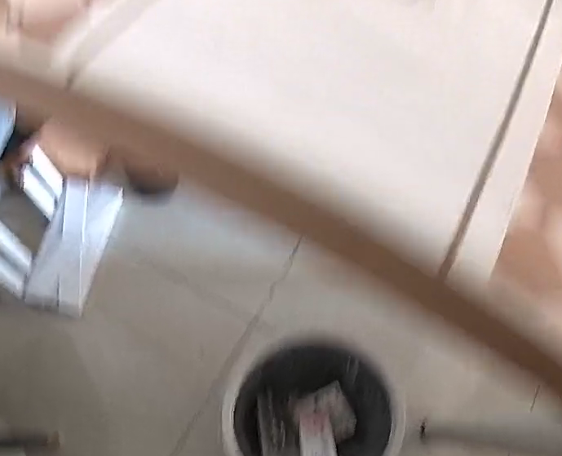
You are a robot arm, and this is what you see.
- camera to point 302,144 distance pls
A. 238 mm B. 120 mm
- A
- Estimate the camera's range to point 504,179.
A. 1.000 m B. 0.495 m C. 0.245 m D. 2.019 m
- C
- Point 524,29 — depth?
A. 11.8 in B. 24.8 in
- A
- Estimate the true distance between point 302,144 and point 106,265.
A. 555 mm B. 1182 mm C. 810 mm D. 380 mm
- C
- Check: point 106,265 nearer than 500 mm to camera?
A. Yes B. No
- B
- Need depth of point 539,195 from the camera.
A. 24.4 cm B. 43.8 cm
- A
